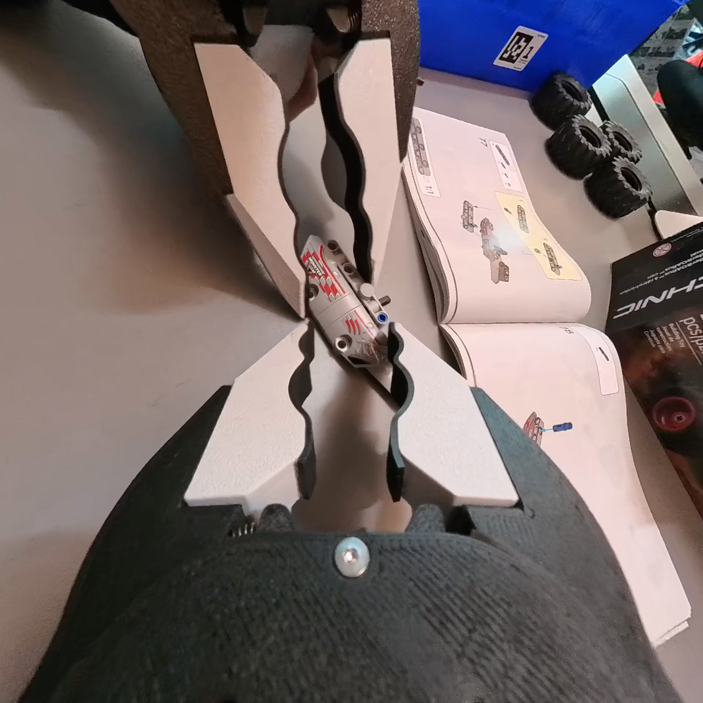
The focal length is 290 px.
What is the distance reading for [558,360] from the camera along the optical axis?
189 millimetres

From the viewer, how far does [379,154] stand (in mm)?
126

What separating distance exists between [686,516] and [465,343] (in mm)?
203

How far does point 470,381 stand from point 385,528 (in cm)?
8.8

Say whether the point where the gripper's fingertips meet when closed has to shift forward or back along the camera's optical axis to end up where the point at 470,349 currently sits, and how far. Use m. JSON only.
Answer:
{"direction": "forward", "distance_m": 0.020}

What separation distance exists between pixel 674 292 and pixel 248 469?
291mm

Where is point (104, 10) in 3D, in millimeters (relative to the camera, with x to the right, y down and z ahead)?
(-127, -175, 151)

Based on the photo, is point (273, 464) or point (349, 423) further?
point (349, 423)

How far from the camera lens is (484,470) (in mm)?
68

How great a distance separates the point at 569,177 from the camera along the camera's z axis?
297 millimetres

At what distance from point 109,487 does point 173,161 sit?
16.4cm

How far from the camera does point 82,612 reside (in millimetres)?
46

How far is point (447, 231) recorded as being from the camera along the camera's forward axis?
20.0cm

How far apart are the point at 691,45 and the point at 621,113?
112.60 inches

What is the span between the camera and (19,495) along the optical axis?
0.339 feet

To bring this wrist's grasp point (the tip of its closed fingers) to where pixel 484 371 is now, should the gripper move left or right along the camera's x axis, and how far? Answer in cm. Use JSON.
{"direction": "right", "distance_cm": 7.7}

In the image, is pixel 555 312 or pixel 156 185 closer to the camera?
pixel 156 185

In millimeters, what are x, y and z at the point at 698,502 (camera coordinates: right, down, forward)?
(243, 106, 206)

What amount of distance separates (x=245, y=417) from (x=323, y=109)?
12.7 centimetres

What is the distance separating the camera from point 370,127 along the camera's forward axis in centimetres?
12.0

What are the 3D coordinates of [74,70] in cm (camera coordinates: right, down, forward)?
(-15.1, -15.3, 16.0)

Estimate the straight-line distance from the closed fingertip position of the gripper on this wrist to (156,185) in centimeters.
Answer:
12.6

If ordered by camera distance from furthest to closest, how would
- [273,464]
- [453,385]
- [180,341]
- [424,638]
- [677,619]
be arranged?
1. [677,619]
2. [180,341]
3. [453,385]
4. [273,464]
5. [424,638]

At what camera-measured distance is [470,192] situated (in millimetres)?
235

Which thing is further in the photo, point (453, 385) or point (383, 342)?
point (383, 342)

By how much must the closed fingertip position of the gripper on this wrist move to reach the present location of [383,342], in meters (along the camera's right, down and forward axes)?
(0.017, 0.010, -0.002)

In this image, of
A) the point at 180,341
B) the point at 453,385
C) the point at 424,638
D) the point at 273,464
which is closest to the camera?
the point at 424,638
